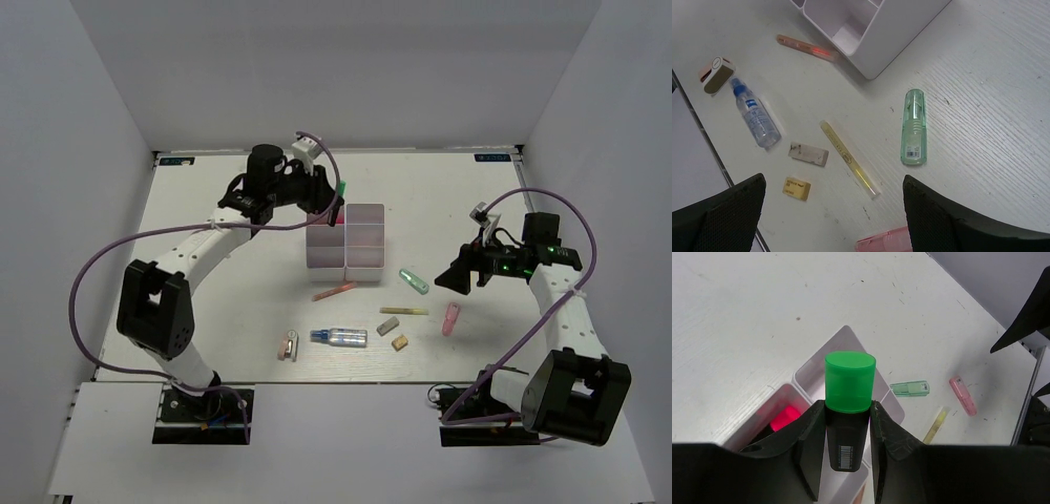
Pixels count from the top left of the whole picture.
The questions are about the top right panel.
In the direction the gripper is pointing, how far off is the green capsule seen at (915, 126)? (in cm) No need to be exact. Around 11cm
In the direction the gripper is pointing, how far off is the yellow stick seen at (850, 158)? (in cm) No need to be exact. Around 10cm
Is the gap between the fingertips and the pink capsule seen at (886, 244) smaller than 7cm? No
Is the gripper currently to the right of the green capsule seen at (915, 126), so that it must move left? No
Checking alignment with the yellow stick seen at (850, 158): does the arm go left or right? Right
